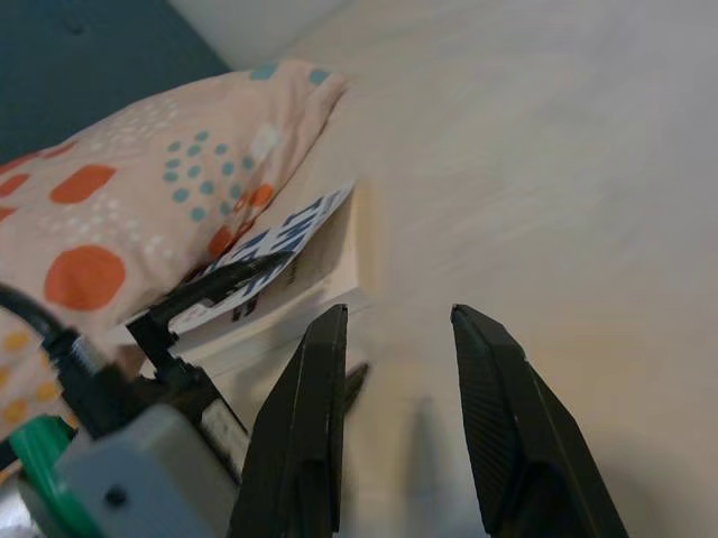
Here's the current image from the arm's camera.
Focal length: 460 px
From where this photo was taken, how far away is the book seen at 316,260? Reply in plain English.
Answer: 31.4 cm or so.
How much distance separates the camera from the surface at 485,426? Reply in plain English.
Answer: The camera is 8.4 cm from the surface at 485,426.
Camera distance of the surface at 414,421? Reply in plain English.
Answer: About 18.7 cm from the camera.
